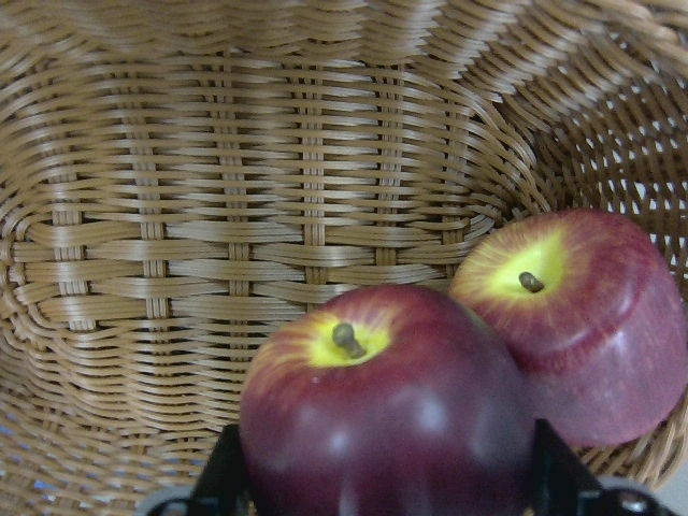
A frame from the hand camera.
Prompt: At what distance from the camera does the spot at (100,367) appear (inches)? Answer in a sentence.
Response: Relative to the camera, the spot at (100,367) sits at a depth of 8.4 inches.

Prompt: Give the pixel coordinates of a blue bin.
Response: There isn't a blue bin in this view.

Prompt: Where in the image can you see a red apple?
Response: (582,321)

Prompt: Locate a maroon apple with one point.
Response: (386,420)

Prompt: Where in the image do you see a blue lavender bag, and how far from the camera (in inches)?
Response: No blue lavender bag in view, so I can't say.

